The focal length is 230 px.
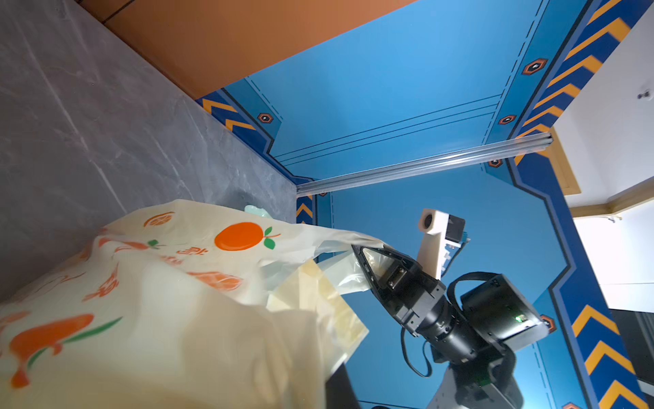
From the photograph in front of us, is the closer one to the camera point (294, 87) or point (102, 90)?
point (102, 90)

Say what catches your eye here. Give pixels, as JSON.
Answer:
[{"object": "bag", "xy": [159, 300]}]

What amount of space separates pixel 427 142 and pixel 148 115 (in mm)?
766

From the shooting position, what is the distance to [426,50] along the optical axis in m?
0.48

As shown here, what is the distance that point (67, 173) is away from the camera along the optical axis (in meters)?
0.33

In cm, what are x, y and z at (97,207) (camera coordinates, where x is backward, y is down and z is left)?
(-36.2, 0.9, 35.3)

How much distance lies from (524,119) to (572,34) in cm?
25.1

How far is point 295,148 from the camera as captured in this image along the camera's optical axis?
0.78 metres

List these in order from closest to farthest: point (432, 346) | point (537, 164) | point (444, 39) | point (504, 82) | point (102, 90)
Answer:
point (432, 346) < point (102, 90) < point (444, 39) < point (504, 82) < point (537, 164)

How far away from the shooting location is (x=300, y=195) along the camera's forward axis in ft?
3.54

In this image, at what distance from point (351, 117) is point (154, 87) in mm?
468

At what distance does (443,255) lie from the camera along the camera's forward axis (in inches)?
11.73

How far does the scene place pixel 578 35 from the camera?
17.89 inches

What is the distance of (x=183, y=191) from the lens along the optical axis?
1.657ft

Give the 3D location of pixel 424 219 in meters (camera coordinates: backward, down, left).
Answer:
(-0.336, 0.025, -0.153)

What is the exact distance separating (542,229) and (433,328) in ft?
2.29

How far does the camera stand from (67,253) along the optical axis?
0.32 metres

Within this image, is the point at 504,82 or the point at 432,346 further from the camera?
the point at 504,82
